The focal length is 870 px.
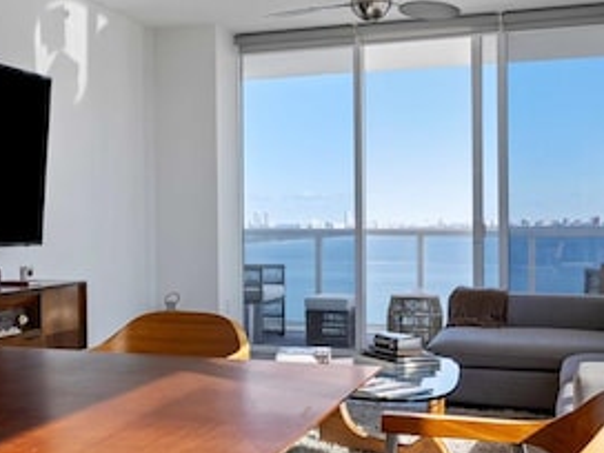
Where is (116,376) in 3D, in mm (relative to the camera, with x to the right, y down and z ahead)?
(-424, 343, 1945)

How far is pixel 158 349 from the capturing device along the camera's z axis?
287 cm

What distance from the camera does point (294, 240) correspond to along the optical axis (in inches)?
291

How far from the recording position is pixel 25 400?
1660mm

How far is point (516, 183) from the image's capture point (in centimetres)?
684

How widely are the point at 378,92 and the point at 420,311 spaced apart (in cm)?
180

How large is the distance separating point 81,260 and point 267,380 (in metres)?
4.11

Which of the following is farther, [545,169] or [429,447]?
[545,169]

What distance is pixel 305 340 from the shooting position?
24.3ft

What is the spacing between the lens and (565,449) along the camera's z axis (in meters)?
1.79

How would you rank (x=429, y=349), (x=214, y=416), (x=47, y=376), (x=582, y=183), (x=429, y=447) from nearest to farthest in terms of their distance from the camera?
(x=214, y=416), (x=47, y=376), (x=429, y=447), (x=429, y=349), (x=582, y=183)

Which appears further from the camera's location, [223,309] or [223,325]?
[223,309]

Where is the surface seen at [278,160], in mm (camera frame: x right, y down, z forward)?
(-211, -552, 7401)

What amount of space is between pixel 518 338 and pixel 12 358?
11.3 ft

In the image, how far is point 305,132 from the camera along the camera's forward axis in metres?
7.32

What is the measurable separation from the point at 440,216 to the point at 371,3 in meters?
2.51

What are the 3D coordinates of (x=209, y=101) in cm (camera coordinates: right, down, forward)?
(-74, -99, 687)

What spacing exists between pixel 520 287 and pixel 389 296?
3.22 ft

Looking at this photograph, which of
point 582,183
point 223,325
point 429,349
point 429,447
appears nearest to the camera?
point 223,325

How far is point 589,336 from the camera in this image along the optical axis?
17.0 ft

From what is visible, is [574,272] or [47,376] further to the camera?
[574,272]

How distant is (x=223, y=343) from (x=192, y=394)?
107 cm

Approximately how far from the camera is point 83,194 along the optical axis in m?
5.82
